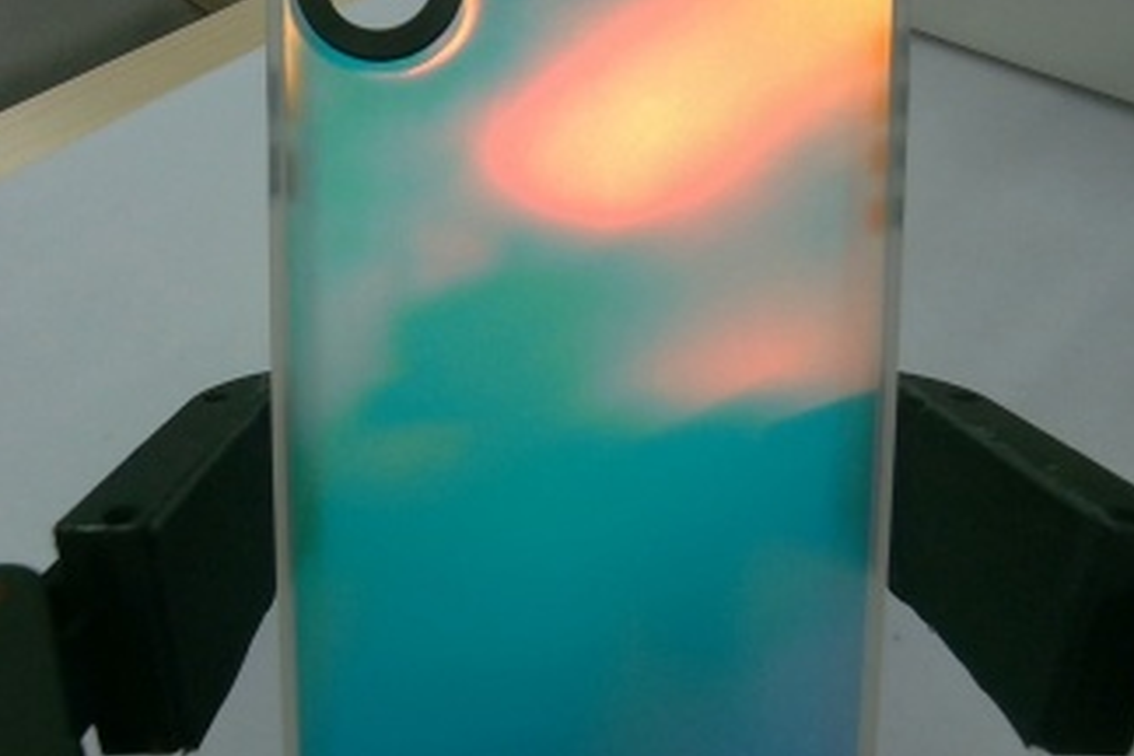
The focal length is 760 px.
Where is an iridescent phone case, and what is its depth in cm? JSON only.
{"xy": [582, 218], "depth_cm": 7.5}
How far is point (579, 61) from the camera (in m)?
0.07
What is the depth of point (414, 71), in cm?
7.2
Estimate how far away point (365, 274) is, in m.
0.07
